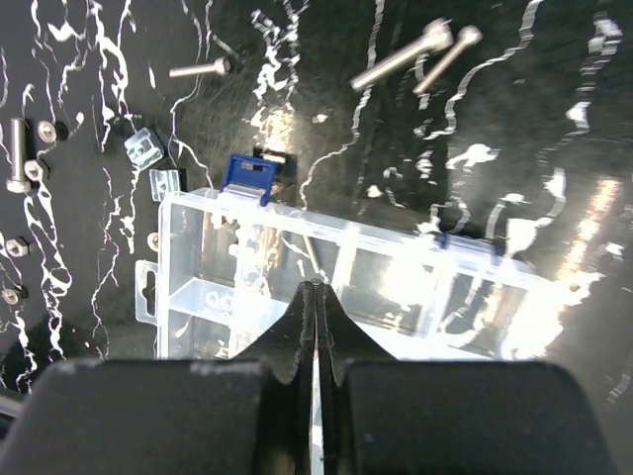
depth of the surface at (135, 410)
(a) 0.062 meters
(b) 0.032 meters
(b)
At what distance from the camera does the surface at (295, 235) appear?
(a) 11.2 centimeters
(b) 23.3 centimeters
(b)
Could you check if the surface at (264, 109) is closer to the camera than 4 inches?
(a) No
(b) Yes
(a)
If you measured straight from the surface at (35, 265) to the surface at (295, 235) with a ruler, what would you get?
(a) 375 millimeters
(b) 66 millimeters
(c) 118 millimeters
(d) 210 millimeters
(d)
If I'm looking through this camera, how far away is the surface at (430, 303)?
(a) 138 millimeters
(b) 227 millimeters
(b)
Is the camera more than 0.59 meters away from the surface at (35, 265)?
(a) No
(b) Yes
(a)
